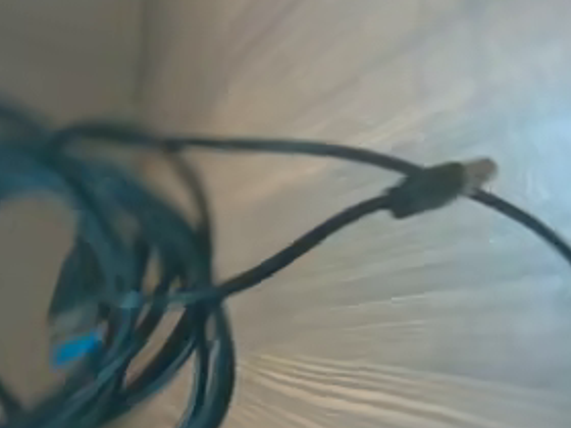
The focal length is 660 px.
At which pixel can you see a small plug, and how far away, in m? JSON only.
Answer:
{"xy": [453, 178], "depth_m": 0.312}

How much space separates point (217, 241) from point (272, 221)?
0.395ft

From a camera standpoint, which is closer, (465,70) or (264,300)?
(465,70)

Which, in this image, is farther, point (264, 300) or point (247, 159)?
point (247, 159)

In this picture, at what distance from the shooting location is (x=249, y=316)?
0.523 meters

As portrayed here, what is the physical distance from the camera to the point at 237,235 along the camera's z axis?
1.831ft

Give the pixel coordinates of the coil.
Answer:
(72, 300)

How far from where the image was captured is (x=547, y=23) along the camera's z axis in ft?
0.867

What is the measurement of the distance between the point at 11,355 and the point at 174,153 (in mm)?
306

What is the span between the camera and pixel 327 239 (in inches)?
16.51

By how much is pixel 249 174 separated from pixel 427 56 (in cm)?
23.5

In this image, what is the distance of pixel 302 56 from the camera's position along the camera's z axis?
1.538 ft

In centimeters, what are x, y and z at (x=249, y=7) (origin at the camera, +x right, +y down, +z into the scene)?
(-2.9, -17.7, 57.0)

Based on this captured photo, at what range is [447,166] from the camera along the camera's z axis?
1.036 ft

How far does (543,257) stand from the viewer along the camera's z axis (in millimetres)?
258

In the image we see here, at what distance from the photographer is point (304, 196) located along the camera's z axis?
45.0 cm

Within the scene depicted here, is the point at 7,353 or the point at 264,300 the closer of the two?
the point at 264,300

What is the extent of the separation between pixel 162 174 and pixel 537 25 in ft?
1.886

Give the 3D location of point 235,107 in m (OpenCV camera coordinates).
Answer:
(-0.042, -0.093, 0.584)
